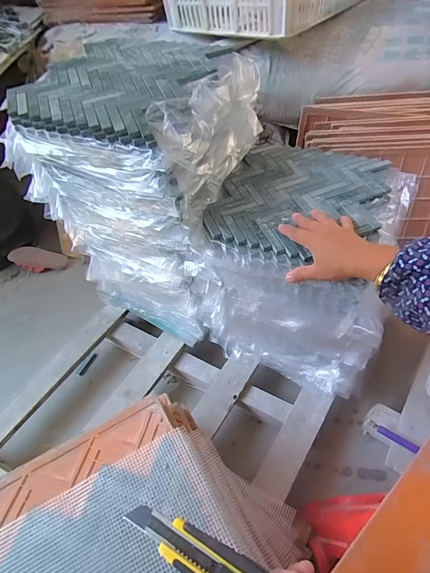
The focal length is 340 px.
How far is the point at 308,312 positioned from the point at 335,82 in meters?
0.666

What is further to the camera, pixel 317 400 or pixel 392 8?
pixel 392 8

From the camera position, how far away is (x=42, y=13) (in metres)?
1.026

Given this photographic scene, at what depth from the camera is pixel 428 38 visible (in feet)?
2.856

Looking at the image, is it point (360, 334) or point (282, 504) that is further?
point (282, 504)

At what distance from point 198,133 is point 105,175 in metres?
0.138

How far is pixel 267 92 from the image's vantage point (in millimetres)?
898

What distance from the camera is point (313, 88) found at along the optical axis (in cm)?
88.0

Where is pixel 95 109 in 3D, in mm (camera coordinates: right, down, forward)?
(-151, -222, 470)

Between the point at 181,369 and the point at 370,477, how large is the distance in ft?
1.460

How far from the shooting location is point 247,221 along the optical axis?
53.2 cm

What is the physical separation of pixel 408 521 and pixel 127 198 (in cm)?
53.4

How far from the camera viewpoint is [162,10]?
97.4 centimetres

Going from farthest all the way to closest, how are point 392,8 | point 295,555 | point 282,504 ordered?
point 392,8, point 282,504, point 295,555

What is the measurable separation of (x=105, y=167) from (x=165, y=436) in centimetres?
36.3

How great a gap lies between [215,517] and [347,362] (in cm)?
31.5

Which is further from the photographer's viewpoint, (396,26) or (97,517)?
(396,26)

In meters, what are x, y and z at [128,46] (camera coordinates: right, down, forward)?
(-0.134, -0.375, 0.591)

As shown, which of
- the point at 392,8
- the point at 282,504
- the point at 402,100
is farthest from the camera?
the point at 392,8

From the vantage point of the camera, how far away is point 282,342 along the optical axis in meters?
0.596

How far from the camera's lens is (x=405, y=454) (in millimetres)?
550

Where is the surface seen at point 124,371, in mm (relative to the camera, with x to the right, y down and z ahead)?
(-210, 203, 790)

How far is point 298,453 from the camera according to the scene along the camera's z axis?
0.588 meters
